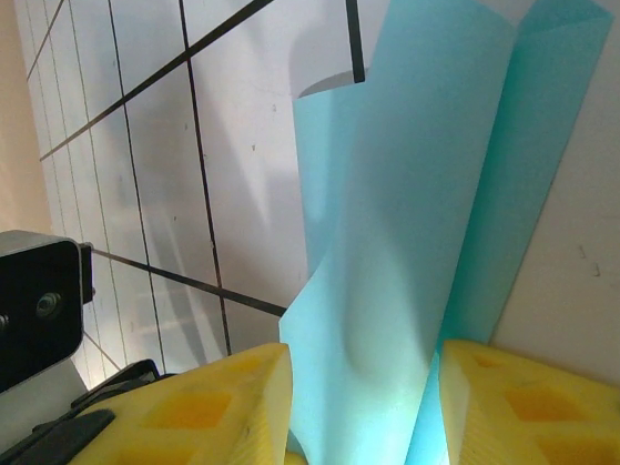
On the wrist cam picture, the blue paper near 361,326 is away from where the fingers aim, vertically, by 6 mm up.
